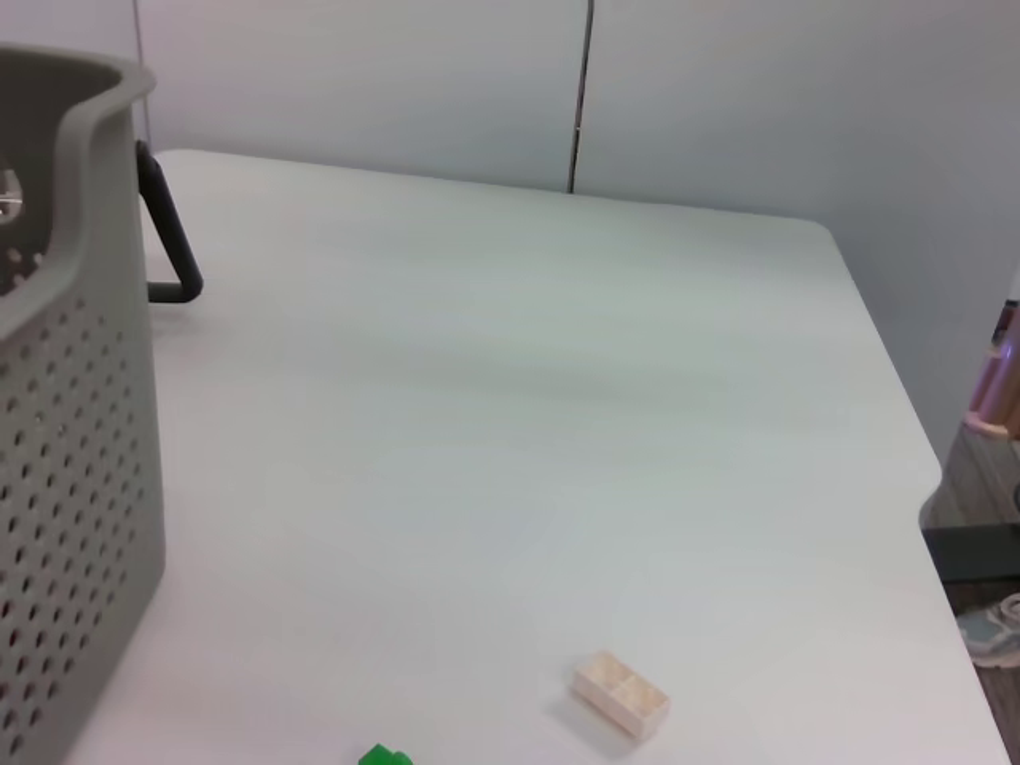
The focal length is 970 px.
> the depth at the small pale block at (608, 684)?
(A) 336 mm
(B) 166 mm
A
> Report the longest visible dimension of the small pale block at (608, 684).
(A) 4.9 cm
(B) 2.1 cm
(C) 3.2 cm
C
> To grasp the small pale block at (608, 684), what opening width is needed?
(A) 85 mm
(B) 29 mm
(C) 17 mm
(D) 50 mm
C
